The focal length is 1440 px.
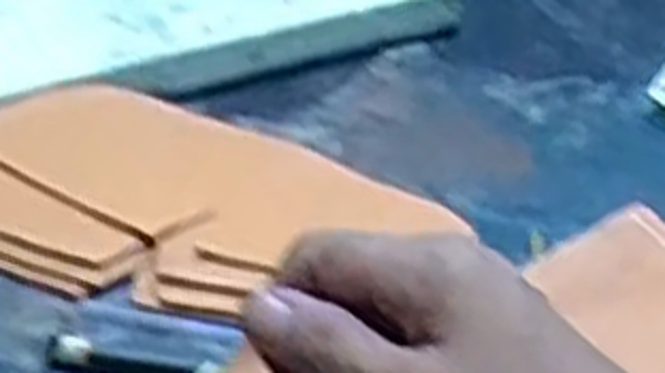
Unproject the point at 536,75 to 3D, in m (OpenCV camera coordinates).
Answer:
(0.089, -0.049, 0.627)

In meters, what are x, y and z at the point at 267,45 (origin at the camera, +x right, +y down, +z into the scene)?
(-0.027, -0.059, 0.611)

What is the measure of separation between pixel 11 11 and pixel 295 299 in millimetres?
254

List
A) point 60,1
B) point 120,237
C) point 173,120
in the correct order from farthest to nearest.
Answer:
1. point 60,1
2. point 173,120
3. point 120,237

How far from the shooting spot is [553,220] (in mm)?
531

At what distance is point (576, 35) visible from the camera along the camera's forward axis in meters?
0.664

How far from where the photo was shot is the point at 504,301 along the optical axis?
0.371m

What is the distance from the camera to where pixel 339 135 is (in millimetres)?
566

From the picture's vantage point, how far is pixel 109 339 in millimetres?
455

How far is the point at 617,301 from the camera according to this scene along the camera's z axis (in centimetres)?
45.4

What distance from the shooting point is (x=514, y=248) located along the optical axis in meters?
0.518

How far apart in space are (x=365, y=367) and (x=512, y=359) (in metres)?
0.038

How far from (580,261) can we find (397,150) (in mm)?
120

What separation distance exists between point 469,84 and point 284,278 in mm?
238

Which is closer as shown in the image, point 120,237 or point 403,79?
point 120,237

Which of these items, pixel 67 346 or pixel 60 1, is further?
pixel 60 1

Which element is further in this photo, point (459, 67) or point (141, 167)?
point (459, 67)

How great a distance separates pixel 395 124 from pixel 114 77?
11.0 centimetres

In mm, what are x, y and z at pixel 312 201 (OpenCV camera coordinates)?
(-7, 5, 509)

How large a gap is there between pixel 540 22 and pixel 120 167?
238mm

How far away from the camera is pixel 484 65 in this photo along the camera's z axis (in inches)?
24.87

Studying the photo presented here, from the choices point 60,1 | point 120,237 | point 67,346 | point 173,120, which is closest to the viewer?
point 67,346

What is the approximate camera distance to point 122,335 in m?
0.456
